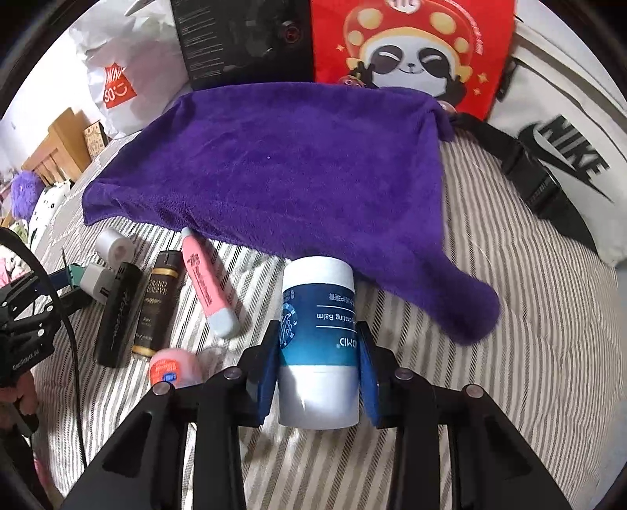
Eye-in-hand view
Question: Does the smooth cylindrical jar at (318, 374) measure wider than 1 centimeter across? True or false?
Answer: true

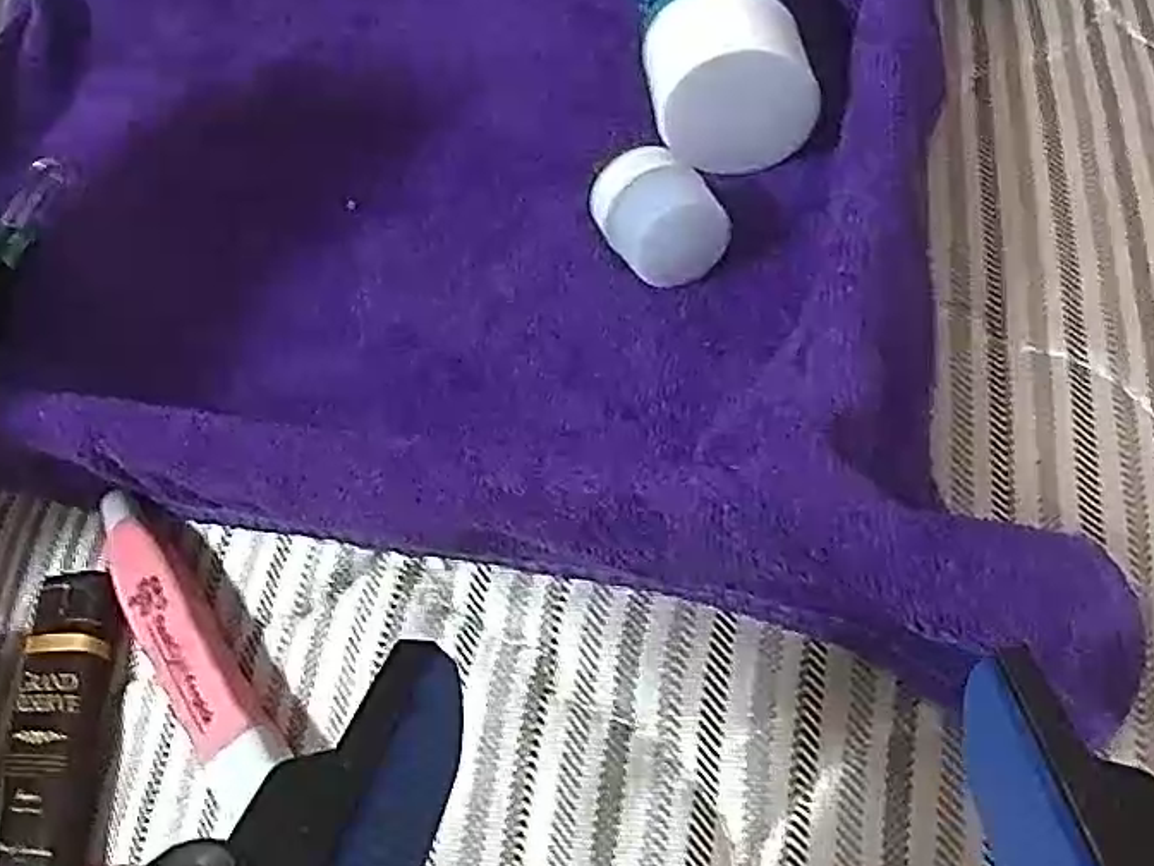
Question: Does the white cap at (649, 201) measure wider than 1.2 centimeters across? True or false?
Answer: true

